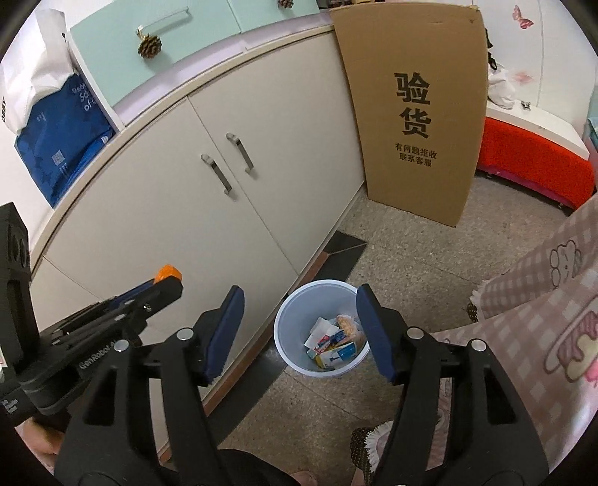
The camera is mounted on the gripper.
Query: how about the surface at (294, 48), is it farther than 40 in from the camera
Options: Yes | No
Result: No
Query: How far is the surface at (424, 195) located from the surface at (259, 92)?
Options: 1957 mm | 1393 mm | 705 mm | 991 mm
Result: 705 mm
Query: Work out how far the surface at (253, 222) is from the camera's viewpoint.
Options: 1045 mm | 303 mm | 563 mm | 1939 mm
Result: 563 mm
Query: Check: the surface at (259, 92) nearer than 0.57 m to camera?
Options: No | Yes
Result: Yes
